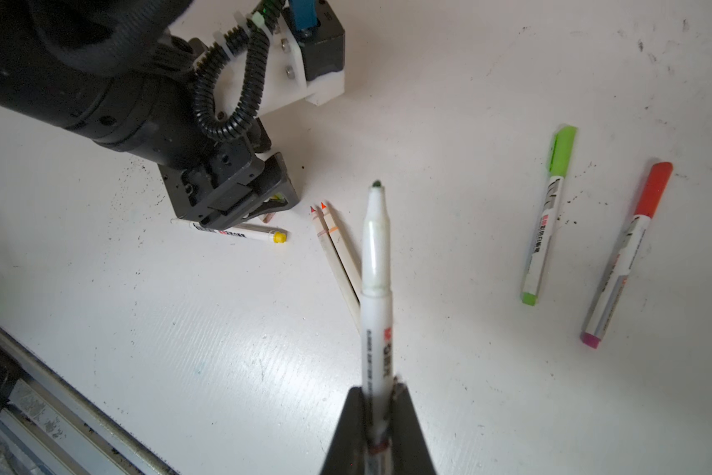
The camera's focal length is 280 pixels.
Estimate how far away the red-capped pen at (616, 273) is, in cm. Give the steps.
Actual span ≈ 14.1 cm
Endpoints: (587, 345), (663, 162)
Span in the image = √((663 - 587)² + (345 - 162)²) = 198 px
Depth = focal length × actual span / span in the image = 280 × 14.1 / 198 = 19.9 cm
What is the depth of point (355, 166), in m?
0.270
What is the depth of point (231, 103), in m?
0.171
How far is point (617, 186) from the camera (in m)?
0.226
